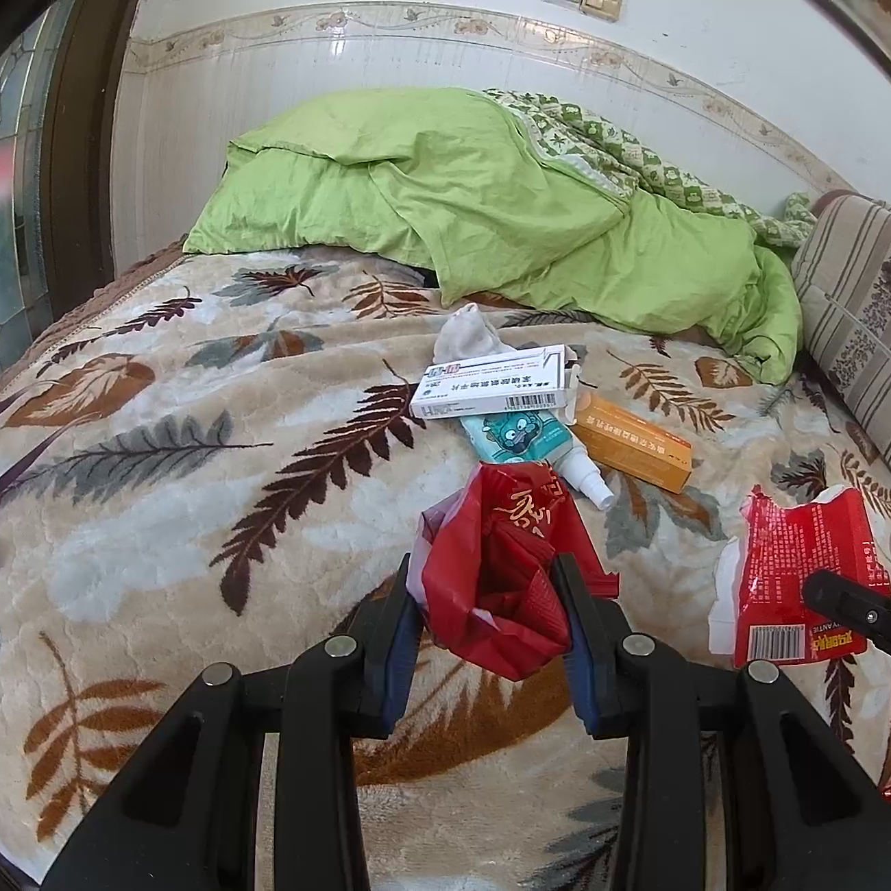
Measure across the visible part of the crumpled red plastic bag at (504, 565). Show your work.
Actual span ≈ 3.8 cm
Opposite edges: (449, 513), (567, 625)
Span in pixels = √((567 − 449)² + (625 − 513)²) = 163 px
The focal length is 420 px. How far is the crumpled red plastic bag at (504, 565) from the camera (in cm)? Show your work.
Depth = focal length × actual span ÷ span in pixels = 420 × 3.8 ÷ 163 = 9.8 cm
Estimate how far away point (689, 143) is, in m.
0.716
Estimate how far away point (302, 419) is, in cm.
27.4
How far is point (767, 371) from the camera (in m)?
0.575
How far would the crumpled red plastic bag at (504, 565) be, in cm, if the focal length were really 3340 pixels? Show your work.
Depth = focal length × actual span ÷ span in pixels = 3340 × 3.8 ÷ 163 = 77.9 cm
